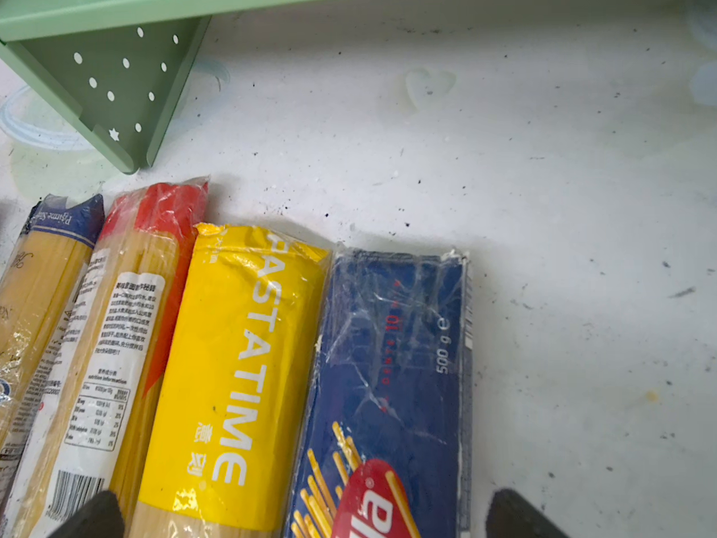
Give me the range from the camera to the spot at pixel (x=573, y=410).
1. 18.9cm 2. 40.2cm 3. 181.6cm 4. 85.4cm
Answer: 1
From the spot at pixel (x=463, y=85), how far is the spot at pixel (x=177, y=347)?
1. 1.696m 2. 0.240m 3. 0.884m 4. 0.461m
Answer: 2
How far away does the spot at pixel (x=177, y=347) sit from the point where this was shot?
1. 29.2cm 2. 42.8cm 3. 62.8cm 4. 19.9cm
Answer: 4
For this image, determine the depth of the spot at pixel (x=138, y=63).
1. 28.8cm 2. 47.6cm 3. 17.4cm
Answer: 1
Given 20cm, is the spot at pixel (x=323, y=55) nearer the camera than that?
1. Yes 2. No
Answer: 2
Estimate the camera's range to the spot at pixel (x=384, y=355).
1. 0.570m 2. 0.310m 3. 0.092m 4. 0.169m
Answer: 4
